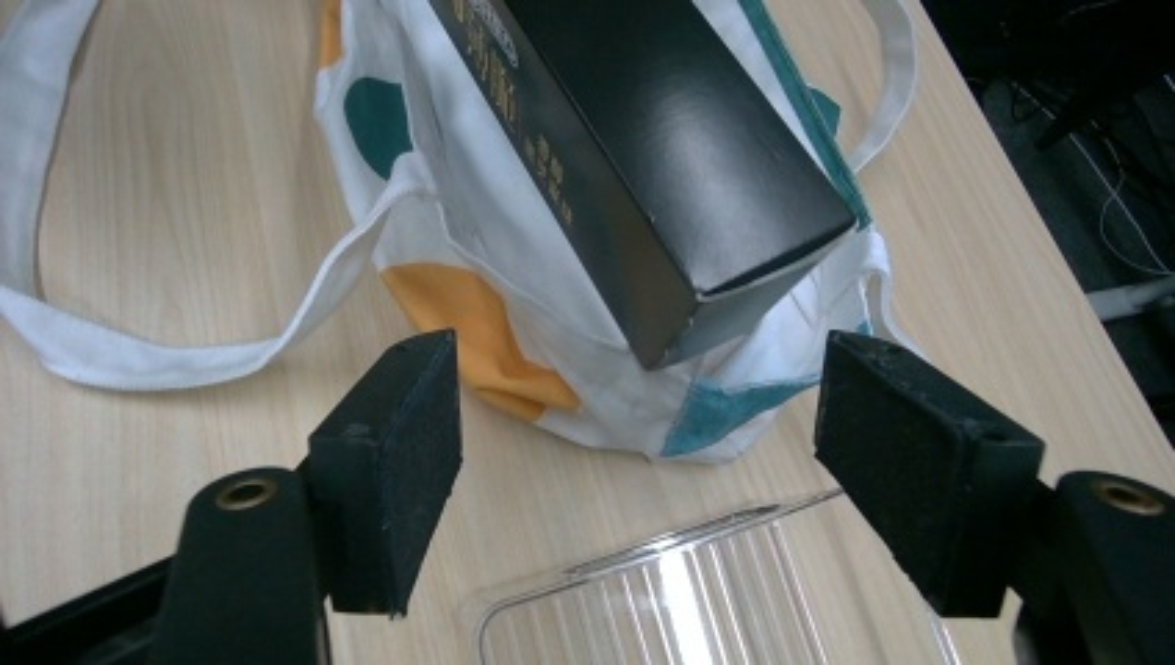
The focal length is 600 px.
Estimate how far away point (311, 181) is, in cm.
28.0
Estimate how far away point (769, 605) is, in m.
0.271
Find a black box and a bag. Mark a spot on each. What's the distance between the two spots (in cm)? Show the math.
Black box: pixel (699, 209), depth: about 13.7 cm
Bag: pixel (458, 236), depth: about 20.9 cm
Gap across the image: about 7.0 cm
Depth gap = 20.9 - 13.7 = 7.2 cm
Total distance = sqrt(gap across the image^2 + depth gap^2) = sqrt(7.0^2 + 7.2^2) = 10.0 cm
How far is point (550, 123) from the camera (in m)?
0.159
